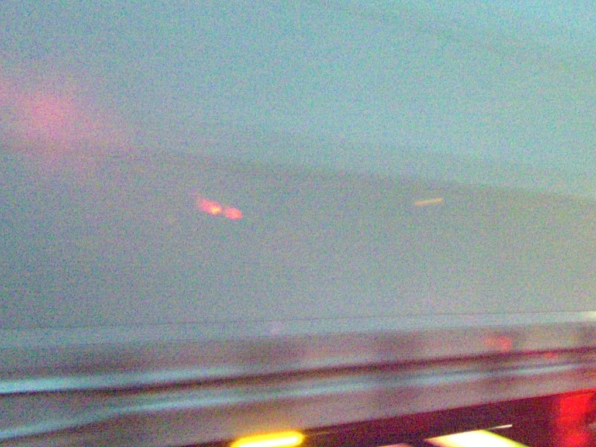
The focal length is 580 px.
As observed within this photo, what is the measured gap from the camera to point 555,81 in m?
2.52

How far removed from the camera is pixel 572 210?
2.58 meters

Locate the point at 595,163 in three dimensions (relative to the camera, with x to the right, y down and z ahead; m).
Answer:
(1.45, -0.29, 2.66)

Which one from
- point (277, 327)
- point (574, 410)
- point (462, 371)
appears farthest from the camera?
point (574, 410)

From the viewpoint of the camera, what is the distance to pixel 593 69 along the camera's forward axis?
2.73m

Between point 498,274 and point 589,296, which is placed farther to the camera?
point 589,296

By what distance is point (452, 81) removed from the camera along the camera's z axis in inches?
92.6

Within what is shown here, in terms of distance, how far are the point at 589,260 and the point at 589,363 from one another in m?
0.49

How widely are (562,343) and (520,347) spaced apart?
0.99ft

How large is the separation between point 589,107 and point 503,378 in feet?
4.34

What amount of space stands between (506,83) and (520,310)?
37.4 inches

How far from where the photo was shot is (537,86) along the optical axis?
253 centimetres

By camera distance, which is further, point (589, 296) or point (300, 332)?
point (589, 296)

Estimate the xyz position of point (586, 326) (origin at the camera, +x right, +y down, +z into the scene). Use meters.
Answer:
(1.36, 0.46, 2.52)

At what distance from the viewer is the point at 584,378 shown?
2588 mm

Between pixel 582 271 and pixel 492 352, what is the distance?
2.18ft

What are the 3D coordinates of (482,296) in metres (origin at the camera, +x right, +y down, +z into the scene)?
(0.79, 0.30, 2.35)

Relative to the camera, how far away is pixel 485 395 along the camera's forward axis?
2312 mm

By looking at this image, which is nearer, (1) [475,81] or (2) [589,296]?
(1) [475,81]

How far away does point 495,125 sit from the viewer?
240 centimetres

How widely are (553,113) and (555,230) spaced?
0.52 m

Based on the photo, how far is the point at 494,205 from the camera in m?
2.39

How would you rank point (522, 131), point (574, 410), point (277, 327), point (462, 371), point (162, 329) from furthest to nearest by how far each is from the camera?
point (574, 410) → point (522, 131) → point (462, 371) → point (277, 327) → point (162, 329)
